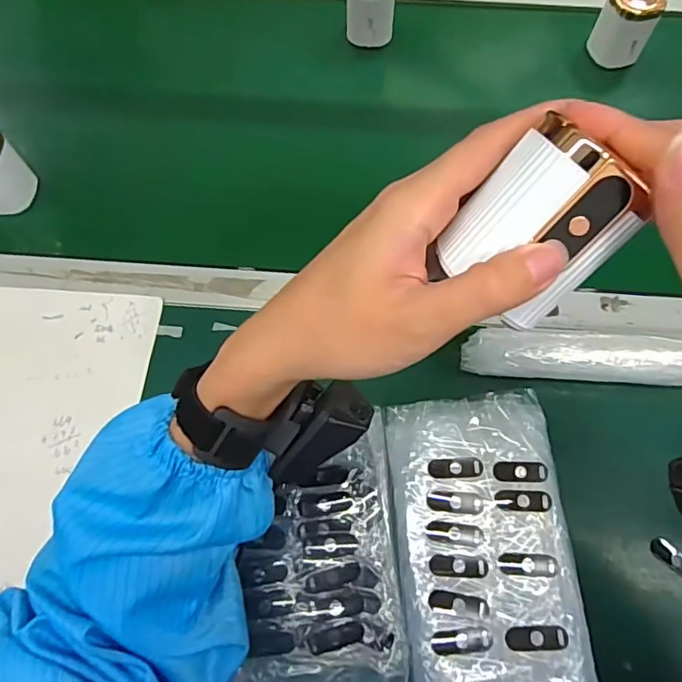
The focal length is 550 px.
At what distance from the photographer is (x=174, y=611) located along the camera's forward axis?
0.310 metres

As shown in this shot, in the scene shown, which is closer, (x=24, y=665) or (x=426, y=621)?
(x=24, y=665)

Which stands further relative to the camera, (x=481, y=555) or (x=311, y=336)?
(x=481, y=555)

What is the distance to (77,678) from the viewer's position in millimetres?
294

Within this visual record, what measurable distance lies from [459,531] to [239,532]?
18.1 cm

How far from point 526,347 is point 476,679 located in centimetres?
24.0

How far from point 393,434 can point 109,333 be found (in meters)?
0.271

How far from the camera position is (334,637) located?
15.78 inches

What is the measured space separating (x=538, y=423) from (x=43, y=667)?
35.6cm

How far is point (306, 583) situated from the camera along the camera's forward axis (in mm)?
415

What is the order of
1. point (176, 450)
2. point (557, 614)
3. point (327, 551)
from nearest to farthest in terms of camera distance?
point (176, 450), point (557, 614), point (327, 551)

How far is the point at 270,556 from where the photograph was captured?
0.424 meters

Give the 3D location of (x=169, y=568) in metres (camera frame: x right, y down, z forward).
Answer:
(-0.090, 0.119, 0.298)

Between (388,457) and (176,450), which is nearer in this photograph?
(176,450)

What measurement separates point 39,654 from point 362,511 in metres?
0.221

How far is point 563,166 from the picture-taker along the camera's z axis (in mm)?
193

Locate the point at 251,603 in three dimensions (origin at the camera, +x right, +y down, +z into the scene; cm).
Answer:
(-6.5, 19.1, 41.2)

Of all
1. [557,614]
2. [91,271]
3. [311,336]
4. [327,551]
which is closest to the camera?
[311,336]

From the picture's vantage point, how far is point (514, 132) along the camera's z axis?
0.217 metres

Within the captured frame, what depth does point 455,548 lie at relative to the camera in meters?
0.405

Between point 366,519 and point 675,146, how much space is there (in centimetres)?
34.1

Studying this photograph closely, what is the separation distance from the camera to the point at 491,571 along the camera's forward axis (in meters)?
0.396

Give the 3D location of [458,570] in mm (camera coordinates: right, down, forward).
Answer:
(84, 163, 397)
